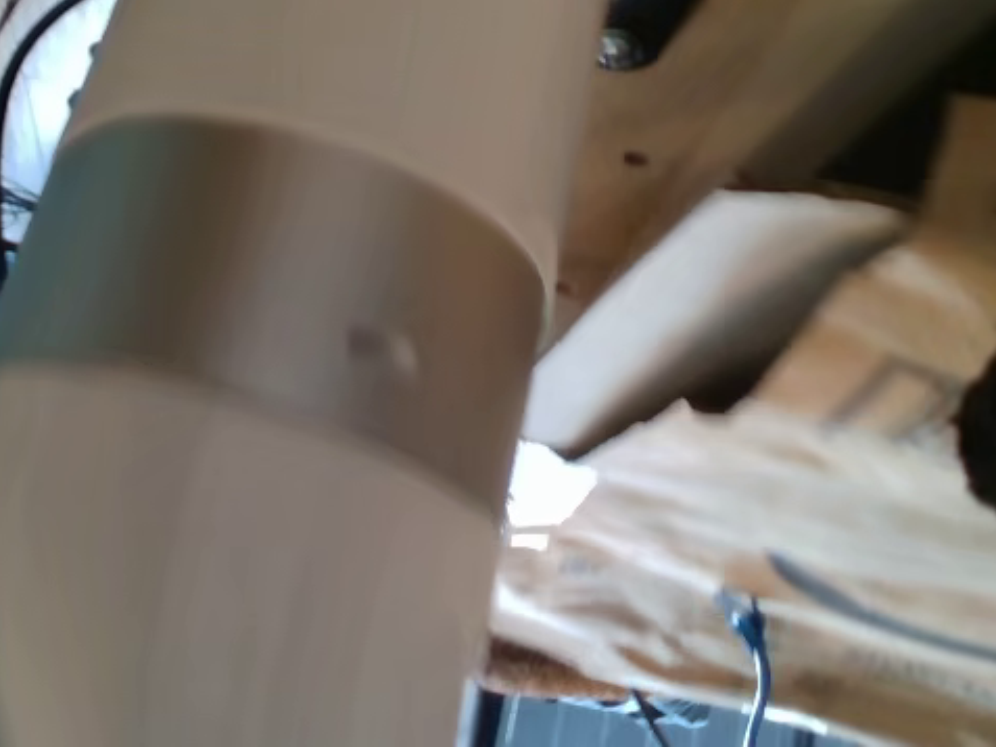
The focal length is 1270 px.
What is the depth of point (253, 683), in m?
0.156
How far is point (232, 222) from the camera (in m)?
0.180
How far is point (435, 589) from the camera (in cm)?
17.5
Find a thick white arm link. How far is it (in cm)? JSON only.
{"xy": [264, 328], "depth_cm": 17.4}
